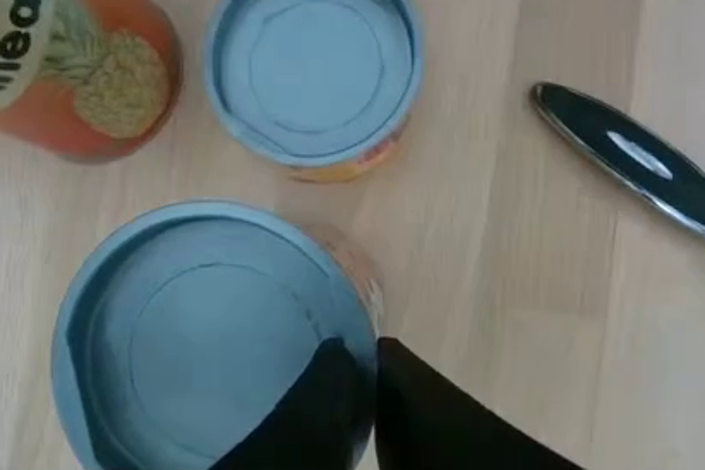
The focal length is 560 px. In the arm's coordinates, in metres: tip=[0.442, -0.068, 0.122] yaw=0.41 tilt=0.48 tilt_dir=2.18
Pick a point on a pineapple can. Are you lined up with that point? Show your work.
Pineapple can: pixel (36, 48)
Going straight down, the gripper lands at: (364, 344)
Gap right in the picture ~ -0.072 m
Gap up in the picture ~ 0.070 m
Picture right, in the arm's axes = (cos(yaw), sin(yaw)) = (cos(0.41), sin(0.41)) = (0.917, 0.399)
Picture up, in the arm's axes = (-sin(yaw), cos(yaw)) = (-0.399, 0.917)
Move = gap right * picture right + gap up * picture up = -0.072 * (0.917, 0.399) + 0.070 * (-0.399, 0.917) = (-0.094, 0.035) m
Target = tip + move = (0.442, -0.068) + (-0.094, 0.035) = (0.348, -0.033) m
Distance to move = sqrt((-0.094)**2 + 0.035**2) = 0.100 m
Lined up (within 0.02 m)? 0.100 >= 0.02, so no
